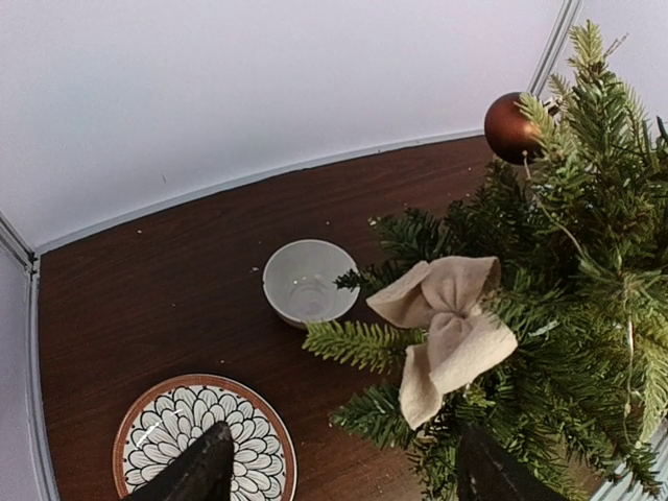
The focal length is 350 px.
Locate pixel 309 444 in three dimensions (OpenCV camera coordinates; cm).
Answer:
(-3.8, 20.7, 36.2)

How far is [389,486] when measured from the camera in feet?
1.115

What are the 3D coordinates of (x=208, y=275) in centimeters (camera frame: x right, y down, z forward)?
(-19.1, 1.9, 47.4)

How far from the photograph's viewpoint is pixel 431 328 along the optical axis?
0.173 metres

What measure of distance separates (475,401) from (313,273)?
0.332 metres

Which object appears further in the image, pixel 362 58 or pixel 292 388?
pixel 362 58

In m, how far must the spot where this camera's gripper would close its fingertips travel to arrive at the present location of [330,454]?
0.312

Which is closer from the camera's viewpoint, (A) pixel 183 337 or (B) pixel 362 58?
(A) pixel 183 337

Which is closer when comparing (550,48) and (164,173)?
(164,173)

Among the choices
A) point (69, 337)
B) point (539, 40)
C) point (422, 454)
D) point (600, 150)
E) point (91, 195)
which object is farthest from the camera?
point (539, 40)

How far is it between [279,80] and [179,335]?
40.3cm

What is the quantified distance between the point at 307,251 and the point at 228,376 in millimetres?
187

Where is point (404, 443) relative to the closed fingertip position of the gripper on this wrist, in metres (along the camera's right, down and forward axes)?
(0.029, 0.036, 0.062)

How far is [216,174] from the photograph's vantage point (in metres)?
0.580

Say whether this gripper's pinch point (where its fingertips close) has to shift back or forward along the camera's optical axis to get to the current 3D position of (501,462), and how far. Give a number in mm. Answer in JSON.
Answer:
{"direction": "back", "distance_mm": 26}

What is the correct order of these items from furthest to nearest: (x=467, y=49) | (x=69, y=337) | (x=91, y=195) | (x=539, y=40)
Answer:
1. (x=539, y=40)
2. (x=467, y=49)
3. (x=91, y=195)
4. (x=69, y=337)

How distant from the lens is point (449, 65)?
60.5 centimetres

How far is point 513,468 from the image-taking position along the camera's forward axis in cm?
6.5

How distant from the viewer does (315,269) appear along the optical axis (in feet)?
1.510

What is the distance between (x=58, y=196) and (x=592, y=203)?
0.655m

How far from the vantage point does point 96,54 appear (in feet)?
1.054

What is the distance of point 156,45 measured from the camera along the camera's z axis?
0.358 metres

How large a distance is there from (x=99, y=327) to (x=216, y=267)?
195 mm

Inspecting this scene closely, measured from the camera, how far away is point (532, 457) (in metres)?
0.141

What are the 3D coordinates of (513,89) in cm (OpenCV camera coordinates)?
(42.5, -43.1, 73.6)

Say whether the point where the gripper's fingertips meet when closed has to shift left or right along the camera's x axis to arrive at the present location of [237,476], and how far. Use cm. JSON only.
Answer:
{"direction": "left", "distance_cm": 11.6}

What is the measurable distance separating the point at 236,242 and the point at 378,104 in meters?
0.369
